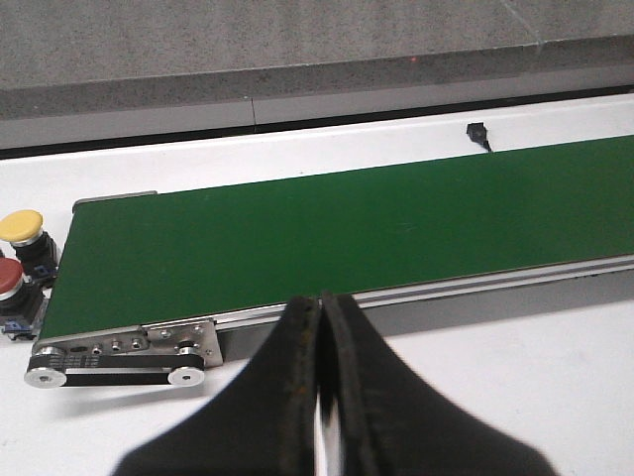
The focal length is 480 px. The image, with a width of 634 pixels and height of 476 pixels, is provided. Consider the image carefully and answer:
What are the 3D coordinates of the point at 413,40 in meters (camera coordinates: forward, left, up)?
(0.625, -0.122, 0.225)

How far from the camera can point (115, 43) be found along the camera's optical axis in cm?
64.0

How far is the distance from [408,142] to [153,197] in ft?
1.087

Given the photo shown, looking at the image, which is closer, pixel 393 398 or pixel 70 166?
pixel 393 398

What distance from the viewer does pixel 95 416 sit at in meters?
0.390

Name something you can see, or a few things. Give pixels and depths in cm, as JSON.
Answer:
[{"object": "red button", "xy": [11, 282], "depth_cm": 39.7}, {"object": "small black plug", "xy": [478, 131], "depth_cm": 62.5}]

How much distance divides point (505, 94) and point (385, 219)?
34.8 centimetres

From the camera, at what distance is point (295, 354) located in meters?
0.086

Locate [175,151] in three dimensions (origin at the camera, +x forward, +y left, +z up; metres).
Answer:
(0.632, 0.185, 0.084)

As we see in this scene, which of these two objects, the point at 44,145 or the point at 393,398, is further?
the point at 44,145

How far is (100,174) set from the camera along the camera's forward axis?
0.602 meters

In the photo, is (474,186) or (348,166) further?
(348,166)

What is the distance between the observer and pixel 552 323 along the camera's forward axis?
440mm

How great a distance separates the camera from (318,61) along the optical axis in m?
0.593

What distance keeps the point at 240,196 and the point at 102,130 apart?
274 millimetres

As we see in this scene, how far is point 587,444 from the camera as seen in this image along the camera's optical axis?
366mm

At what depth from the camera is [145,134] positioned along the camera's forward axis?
2.104 feet

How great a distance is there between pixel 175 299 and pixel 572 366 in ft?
1.088
